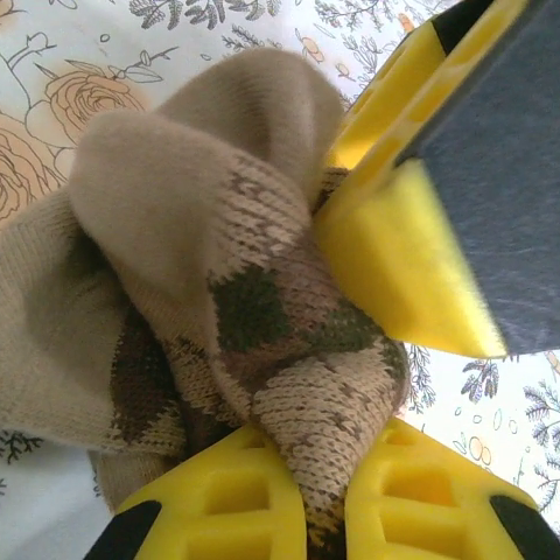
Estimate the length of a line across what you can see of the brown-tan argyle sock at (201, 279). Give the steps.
Actual span ≈ 7.1 cm
Opposite edges: (26, 212), (405, 358)
Span in the image = √((405 − 26)² + (358 − 212)²) = 406 px
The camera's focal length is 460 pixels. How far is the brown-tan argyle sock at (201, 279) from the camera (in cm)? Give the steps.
Depth = focal length × actual span / span in the image = 460 × 7.1 / 406 = 8.0 cm
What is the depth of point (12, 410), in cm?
7.4
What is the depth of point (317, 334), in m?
0.068
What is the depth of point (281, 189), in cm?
6.5
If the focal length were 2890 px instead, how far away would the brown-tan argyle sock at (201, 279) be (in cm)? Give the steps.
Depth = focal length × actual span / span in the image = 2890 × 7.1 / 406 = 50.5 cm
